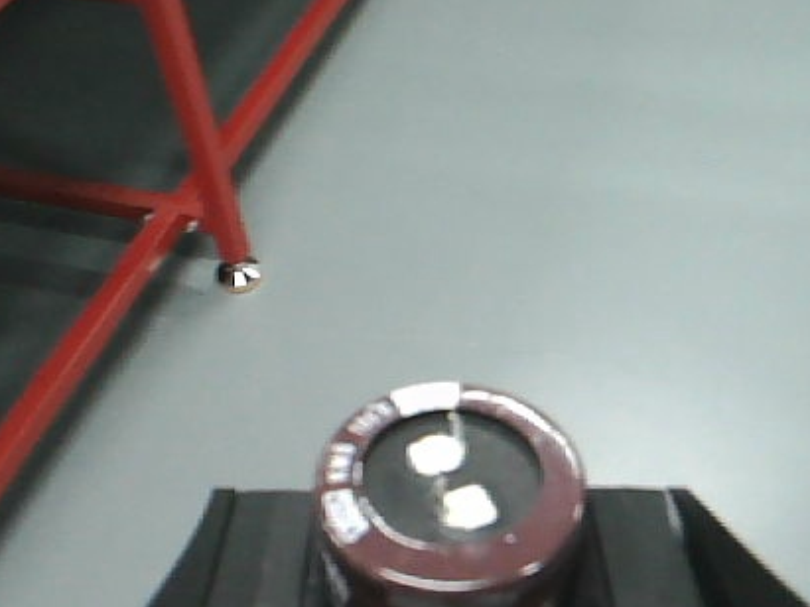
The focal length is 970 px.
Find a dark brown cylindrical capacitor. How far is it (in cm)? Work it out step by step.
Pixel: (452, 604)
Opposite edges: (324, 584), (570, 584)
Size in pixels = 570 − 324 = 246 px
Physical size ≈ 2.9 cm
Distance = focal length × physical size ÷ size in pixels = 970 × 2.9 ÷ 246 = 11.4 cm
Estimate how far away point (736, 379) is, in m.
1.427
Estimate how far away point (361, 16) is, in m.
2.129
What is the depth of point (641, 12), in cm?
207.6
